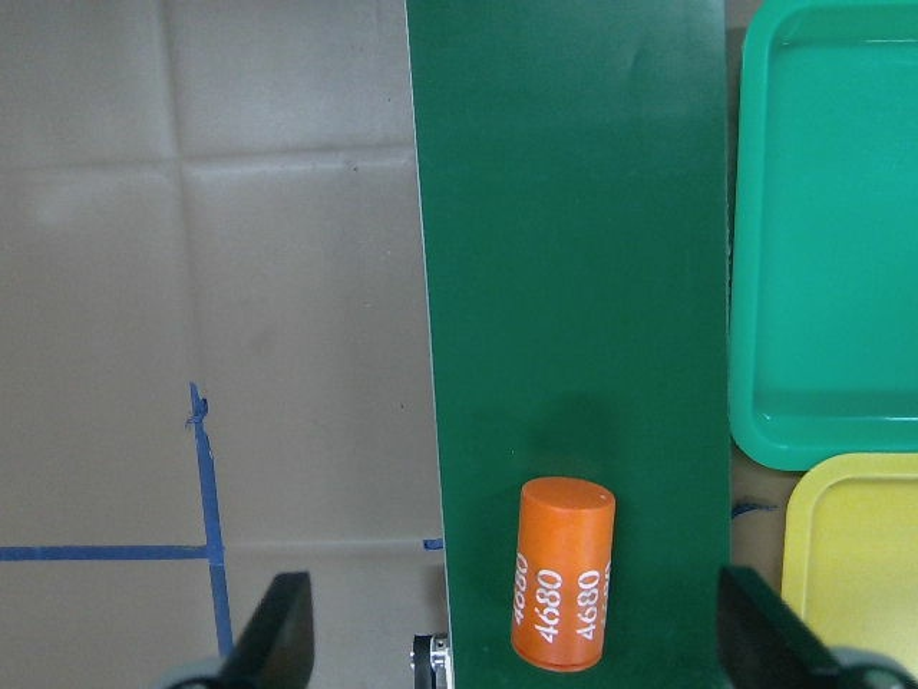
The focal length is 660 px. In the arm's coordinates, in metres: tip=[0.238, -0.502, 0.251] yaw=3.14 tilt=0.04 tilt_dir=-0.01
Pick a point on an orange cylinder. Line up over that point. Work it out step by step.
Orange cylinder: at (565, 513)
Going straight down, the gripper lands at: (501, 426)
Offset right in the picture ≈ 0.028 m
Offset up in the picture ≈ -0.033 m
Picture right, in the arm's axes = (cos(yaw), sin(yaw)) = (cos(3.14), sin(3.14)) = (-1.000, 0.002)
Picture up, in the arm's axes = (-sin(yaw), cos(yaw)) = (-0.002, -1.000)
Move = offset right × picture right + offset up × picture up = 0.028 × (-1.000, 0.002) + (-0.033) × (-0.002, -1.000) = (-0.028, 0.033) m
Goal = tip + move = (0.238, -0.502) + (-0.028, 0.033) = (0.210, -0.469) m
Length of the move = √((-0.028)² + 0.033²) = 0.043 m
Lined up to begin with (within 0.02 m)? 0.043 ≥ 0.02, so no
